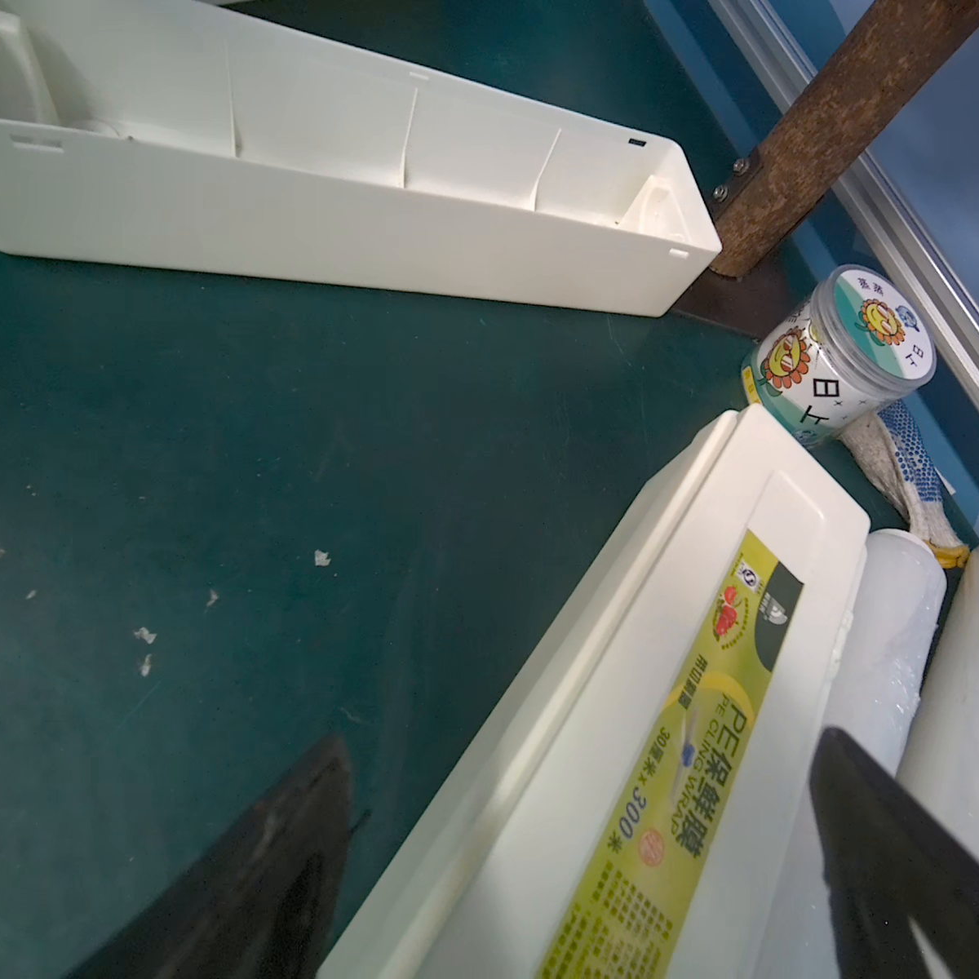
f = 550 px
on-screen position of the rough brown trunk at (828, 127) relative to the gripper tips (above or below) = above
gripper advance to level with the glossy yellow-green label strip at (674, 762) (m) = 0.048
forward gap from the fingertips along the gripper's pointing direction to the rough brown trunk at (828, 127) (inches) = 12.5
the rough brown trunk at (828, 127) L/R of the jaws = right
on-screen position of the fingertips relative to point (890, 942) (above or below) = above
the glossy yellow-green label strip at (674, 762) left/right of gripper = right
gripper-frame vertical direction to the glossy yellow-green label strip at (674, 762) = down
